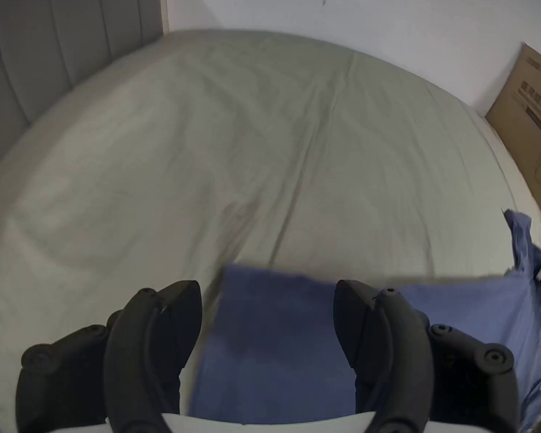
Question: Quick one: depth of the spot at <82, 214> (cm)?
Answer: 14.2 cm

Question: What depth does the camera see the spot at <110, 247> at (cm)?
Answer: 13.4 cm

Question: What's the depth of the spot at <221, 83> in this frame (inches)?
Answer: 10.8 in

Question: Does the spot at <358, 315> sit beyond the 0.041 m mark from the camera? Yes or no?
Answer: Yes

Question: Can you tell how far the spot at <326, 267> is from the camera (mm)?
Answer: 151 mm

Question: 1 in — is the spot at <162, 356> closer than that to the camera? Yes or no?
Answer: No

